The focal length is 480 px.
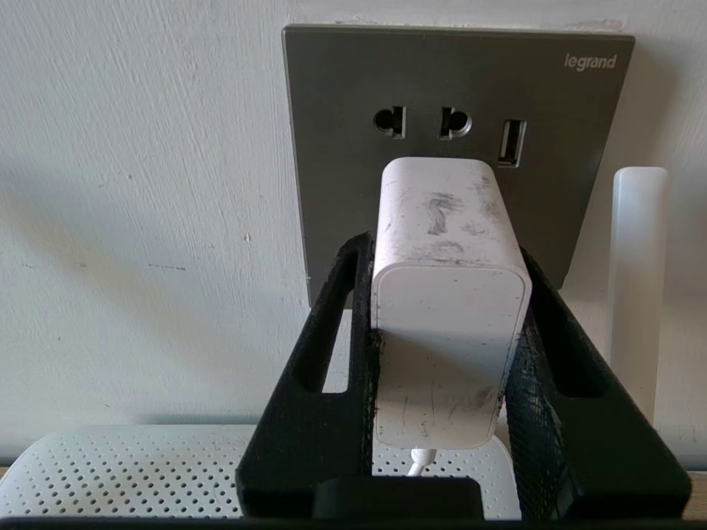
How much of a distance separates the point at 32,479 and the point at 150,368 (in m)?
0.061

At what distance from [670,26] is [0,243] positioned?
0.730 ft

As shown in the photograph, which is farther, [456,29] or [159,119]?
[159,119]

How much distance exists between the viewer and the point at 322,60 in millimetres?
126

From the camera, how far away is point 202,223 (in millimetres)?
166

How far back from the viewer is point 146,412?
0.225m

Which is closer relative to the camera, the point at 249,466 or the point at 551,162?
the point at 249,466

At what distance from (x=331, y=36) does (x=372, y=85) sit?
1.5cm

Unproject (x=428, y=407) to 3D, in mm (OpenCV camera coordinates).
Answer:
(18, 33, 111)

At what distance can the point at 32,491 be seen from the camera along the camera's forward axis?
195mm

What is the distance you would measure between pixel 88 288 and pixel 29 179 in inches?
1.73

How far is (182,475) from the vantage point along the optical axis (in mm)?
195

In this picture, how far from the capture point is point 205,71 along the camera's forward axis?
0.139 metres

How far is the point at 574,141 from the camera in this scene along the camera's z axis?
0.436ft

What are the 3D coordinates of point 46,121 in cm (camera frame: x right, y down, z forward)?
(-9.2, -4.3, 15.1)

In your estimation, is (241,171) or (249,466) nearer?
(249,466)

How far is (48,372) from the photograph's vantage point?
0.700 feet

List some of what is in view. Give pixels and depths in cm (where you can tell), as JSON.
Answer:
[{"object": "thin white cord", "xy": [420, 459]}, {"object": "wall socket", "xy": [457, 81], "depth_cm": 12.6}, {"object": "adapter", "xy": [446, 294], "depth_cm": 9.3}, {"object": "router", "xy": [141, 470], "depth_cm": 19.9}]
